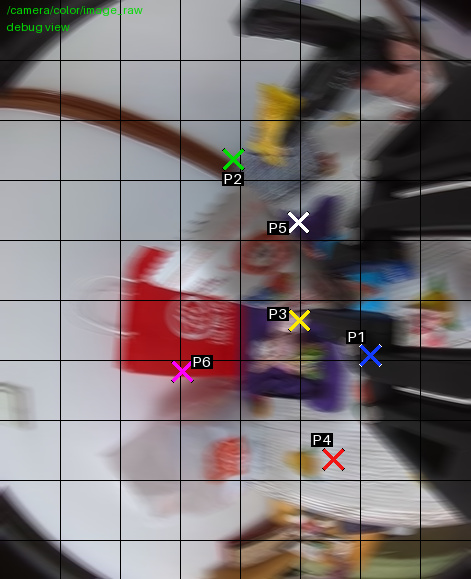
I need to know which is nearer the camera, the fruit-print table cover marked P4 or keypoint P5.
the fruit-print table cover marked P4

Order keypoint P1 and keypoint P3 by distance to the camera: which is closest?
keypoint P1

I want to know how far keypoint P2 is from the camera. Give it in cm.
approximately 70.1 centimeters

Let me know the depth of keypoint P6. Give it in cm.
approximately 36.8 centimeters

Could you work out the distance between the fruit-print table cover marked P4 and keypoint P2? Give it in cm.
approximately 89.8 centimeters

